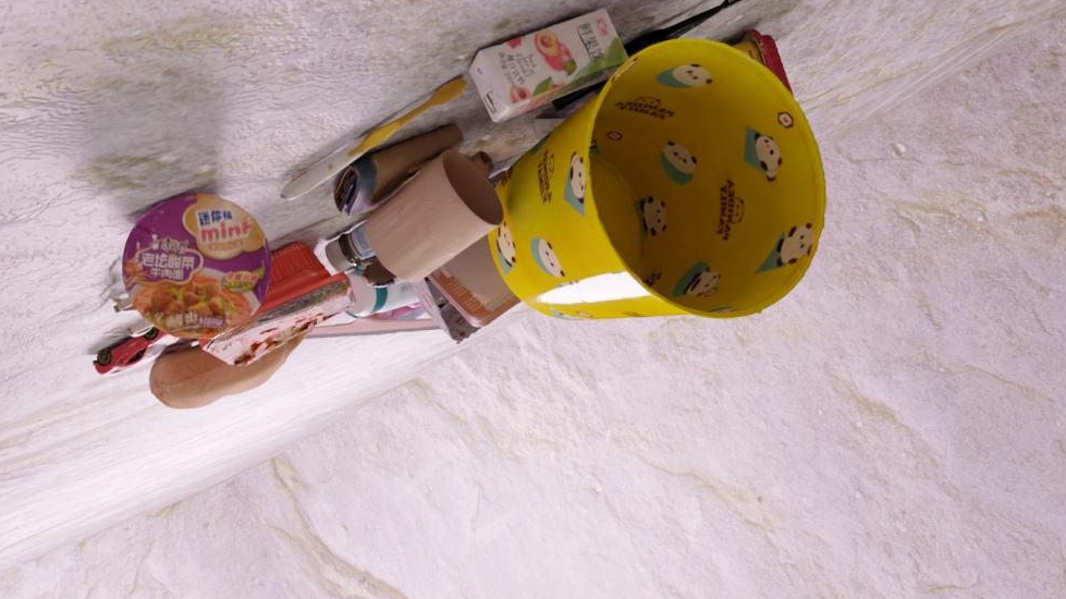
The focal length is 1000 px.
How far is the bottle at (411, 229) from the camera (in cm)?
109.4
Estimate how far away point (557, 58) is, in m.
0.80
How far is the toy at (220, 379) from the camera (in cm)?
127.6
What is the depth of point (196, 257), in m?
0.76
